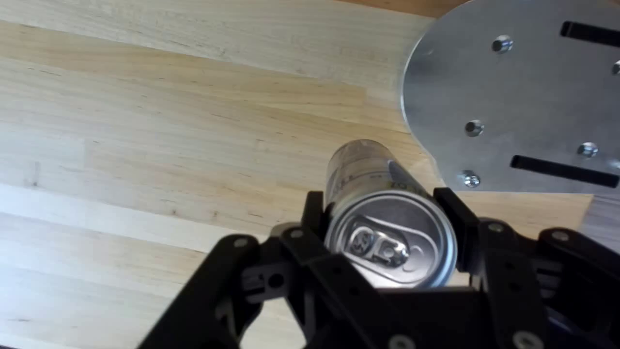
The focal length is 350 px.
[INFO] foreground pick, the point at x=602, y=116 vs the can near x=393, y=236: The can near x=393, y=236
[INFO] the point at x=25, y=15 observed depth: 33.2 centimeters
[INFO] dist the can near x=393, y=236 to the point at x=25, y=15: 39.6 centimeters
[INFO] camera depth of the point at x=38, y=215: 39.0 centimeters
[INFO] foreground pick, the point at x=75, y=263 vs the point at x=458, y=183: The point at x=458, y=183
